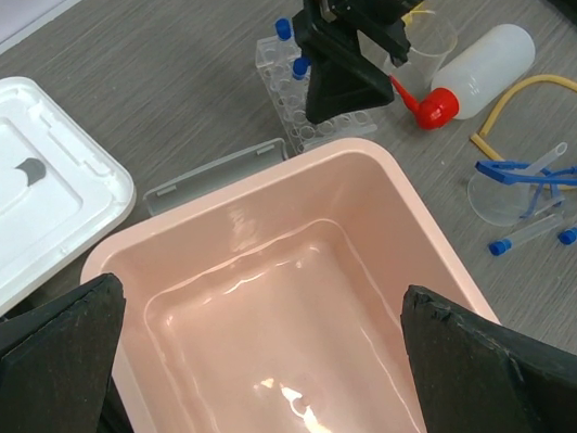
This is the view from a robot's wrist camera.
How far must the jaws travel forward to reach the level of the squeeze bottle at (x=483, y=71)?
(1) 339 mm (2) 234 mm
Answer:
1
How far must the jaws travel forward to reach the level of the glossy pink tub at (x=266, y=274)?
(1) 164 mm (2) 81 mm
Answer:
1
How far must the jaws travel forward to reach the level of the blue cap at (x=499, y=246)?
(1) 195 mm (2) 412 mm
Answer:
1
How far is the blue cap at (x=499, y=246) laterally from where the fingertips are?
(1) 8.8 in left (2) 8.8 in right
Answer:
2
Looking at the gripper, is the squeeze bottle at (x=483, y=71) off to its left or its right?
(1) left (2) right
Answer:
2
